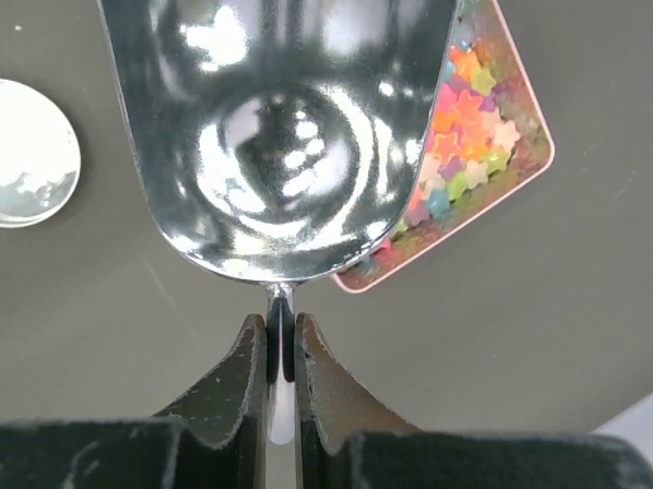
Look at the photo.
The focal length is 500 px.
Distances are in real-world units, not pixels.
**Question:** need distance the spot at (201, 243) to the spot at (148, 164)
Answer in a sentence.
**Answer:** Going straight from the spot at (201, 243) to the spot at (148, 164) covers 0.023 m.

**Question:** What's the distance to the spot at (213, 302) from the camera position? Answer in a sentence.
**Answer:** The range from the camera to the spot at (213, 302) is 0.348 m.

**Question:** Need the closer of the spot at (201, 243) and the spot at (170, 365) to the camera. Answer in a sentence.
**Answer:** Checking the spot at (201, 243) against the spot at (170, 365), the one with less depth is the spot at (201, 243).

